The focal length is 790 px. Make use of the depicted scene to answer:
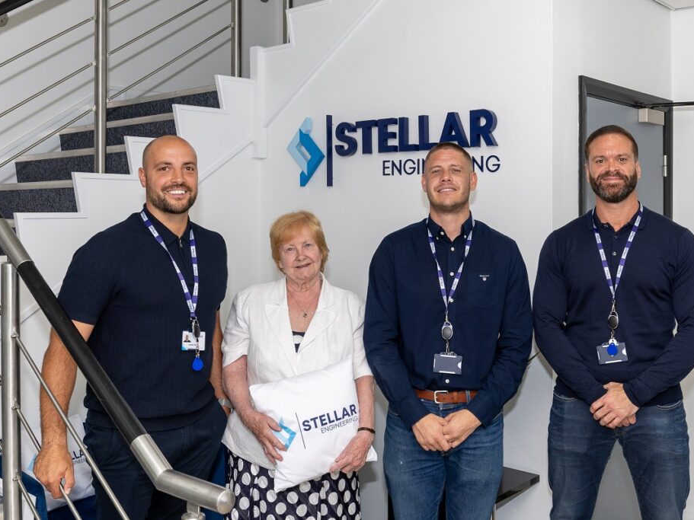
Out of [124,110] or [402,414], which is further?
[124,110]

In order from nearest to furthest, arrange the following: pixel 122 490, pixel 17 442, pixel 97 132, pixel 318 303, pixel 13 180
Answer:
pixel 17 442, pixel 122 490, pixel 318 303, pixel 97 132, pixel 13 180

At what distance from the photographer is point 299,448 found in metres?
2.63

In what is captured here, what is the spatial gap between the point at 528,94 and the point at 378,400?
1.61 metres

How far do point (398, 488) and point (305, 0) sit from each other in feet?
14.1

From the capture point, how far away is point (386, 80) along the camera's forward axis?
3.82 meters

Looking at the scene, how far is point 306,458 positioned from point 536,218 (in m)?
1.44

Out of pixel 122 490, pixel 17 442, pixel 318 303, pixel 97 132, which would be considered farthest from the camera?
pixel 97 132

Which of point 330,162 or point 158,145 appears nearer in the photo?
point 158,145

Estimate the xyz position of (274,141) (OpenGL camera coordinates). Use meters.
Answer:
(-0.39, 0.64, -4.27)

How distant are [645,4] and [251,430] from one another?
287 cm

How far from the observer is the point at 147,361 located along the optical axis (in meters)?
2.44

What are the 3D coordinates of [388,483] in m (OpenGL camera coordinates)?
(0.15, -0.80, -2.81)

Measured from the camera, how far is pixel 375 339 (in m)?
2.75

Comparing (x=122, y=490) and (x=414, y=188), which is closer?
(x=122, y=490)

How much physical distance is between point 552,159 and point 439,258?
83cm

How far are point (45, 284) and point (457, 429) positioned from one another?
1369 mm

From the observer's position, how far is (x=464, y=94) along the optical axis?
354cm

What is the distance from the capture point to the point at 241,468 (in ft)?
9.49

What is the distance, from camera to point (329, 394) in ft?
8.83

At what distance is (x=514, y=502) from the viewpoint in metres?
3.41

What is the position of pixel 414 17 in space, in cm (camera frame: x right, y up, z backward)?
(32, 115, -371)

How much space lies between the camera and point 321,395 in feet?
8.80
